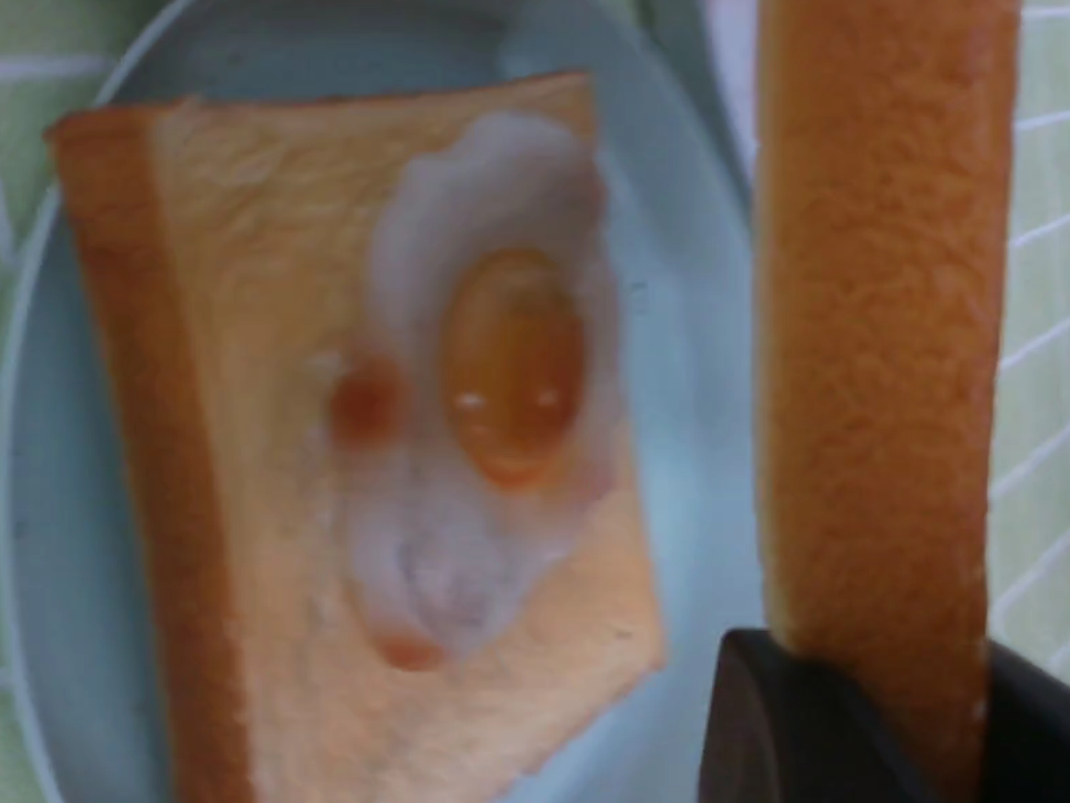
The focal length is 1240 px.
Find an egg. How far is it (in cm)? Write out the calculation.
Position in the image: (503, 358)
Edge pixels: (465, 132), (481, 644)
Span in the image = √((481 - 465)² + (644 - 132)²) = 512 px
Actual span ≈ 7.9 cm
Depth = focal length · actual span / span in the image = 1240 · 7.9 / 512 = 19.1 cm
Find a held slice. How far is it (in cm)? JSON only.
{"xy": [875, 318], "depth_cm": 9.1}
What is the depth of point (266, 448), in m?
0.158
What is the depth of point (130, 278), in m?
0.151
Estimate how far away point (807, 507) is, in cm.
9.7
